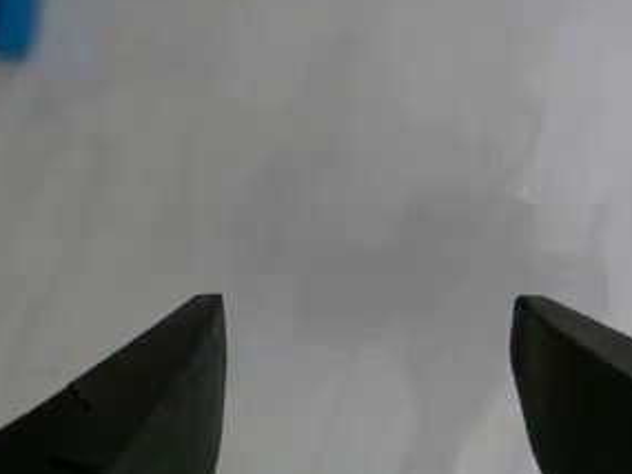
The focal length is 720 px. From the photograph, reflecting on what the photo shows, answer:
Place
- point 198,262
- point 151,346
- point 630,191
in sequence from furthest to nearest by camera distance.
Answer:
point 198,262
point 630,191
point 151,346

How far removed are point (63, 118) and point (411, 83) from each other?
0.124 metres

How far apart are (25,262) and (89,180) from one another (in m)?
0.039

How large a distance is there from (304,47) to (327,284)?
0.080 meters

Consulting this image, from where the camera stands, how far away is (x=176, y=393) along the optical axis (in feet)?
0.256

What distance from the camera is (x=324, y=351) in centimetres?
24.0

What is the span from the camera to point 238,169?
9.64 inches

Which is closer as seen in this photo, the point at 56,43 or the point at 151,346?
the point at 151,346

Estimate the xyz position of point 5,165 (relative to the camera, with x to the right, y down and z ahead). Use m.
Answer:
(-0.114, -0.026, 0.259)

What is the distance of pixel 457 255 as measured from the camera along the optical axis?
0.233 metres

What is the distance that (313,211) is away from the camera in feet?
0.789

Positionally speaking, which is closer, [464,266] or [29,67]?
[464,266]

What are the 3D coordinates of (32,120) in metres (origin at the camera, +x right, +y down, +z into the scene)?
(-0.104, -0.043, 0.257)

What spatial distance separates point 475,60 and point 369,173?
0.050 meters

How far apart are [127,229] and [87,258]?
0.018m

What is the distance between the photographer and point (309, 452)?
24.1cm

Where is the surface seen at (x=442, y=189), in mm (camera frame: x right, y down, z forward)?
(41, -16, 234)

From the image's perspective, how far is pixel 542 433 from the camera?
3.78 inches

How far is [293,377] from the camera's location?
0.793 feet

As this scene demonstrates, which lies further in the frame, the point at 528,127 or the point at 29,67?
the point at 29,67

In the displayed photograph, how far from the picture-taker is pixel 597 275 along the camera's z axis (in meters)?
0.226

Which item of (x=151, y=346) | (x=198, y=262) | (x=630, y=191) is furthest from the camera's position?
(x=198, y=262)

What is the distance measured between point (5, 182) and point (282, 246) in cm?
10.6
